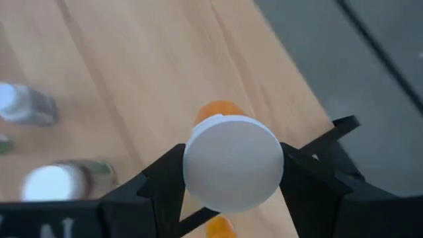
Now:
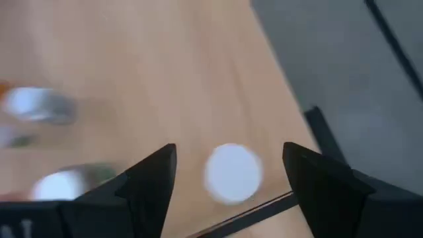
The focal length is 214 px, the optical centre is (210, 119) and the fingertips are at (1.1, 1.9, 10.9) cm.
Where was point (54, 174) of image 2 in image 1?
[44, 169]
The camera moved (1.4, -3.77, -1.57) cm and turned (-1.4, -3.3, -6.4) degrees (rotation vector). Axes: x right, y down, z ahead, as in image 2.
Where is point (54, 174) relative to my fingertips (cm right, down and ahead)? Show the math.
Match in image 1: (44, 169)
Lens distortion: small
With the camera's turn undone = (44, 169) rotated by (1.4, 3.3, 6.4) degrees = (60, 144)
Parallax in y = 144 - 174 = -30 px
Pixels from centre = 144 - 119 = 25 px
Depth = (focal length * move down - pixels from centre * move ahead) / parallax = (214 * (-3.77) - 25 * (-1.57)) / (-30) = (-806.78 - (-39.25)) / (-30) = -767.53 / (-30) = 25.6 cm
Right of the camera: about -18.9 cm
Down from the camera: about 6.7 cm
Offset = (right, down, depth) - fingertips = (-18.9, 6.7, 25.6) - (1.1, 1.9, 10.9) = (-20.0, 4.8, 14.7) cm
Would the fingertips close on that exact spot? no
